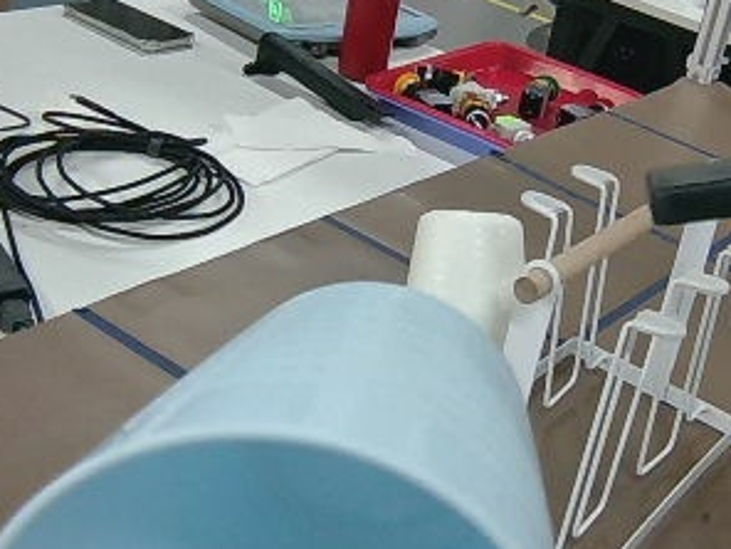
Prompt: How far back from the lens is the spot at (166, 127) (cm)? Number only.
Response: 122.3

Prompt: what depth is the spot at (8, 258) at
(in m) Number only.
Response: 0.902

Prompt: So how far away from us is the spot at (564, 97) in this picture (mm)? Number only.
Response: 1461

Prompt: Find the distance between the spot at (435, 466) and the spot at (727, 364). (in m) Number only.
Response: 0.746

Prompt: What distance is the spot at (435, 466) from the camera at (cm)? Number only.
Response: 13.6

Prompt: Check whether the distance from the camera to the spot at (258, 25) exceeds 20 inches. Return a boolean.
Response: True

